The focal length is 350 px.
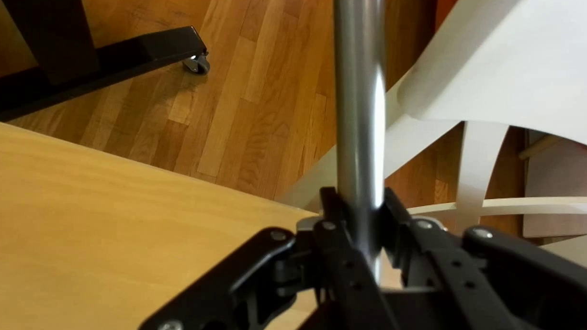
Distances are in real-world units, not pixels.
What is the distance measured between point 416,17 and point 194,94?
998 millimetres

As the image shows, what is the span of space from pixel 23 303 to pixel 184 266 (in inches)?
2.85

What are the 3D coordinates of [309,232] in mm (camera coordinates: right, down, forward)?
(6, 26, 132)

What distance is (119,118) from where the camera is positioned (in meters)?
0.891

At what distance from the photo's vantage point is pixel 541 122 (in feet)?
0.670

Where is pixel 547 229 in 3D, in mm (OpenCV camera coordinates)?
(867, 221, 1190)

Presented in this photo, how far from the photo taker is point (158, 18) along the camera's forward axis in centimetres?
99.5

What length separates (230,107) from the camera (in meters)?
1.007

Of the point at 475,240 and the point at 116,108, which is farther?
the point at 116,108

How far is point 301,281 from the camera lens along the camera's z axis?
4.79 inches

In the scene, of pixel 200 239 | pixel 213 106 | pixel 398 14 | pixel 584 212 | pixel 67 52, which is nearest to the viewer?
pixel 200 239

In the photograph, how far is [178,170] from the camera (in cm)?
90.8

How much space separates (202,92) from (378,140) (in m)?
0.915

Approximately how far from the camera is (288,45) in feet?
3.749

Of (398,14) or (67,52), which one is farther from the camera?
(398,14)

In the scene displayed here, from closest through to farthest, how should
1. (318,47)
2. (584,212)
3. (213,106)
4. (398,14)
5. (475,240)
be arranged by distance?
(475,240) < (584,212) < (213,106) < (318,47) < (398,14)

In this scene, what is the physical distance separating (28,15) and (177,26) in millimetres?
510

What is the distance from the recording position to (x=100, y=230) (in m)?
0.183

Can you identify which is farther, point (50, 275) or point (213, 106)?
point (213, 106)

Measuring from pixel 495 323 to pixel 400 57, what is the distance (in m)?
1.414

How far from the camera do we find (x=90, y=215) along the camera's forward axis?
183 millimetres

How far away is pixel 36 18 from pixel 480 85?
65.1 cm

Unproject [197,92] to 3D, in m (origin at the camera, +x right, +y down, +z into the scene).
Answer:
(-0.268, -0.202, 0.983)
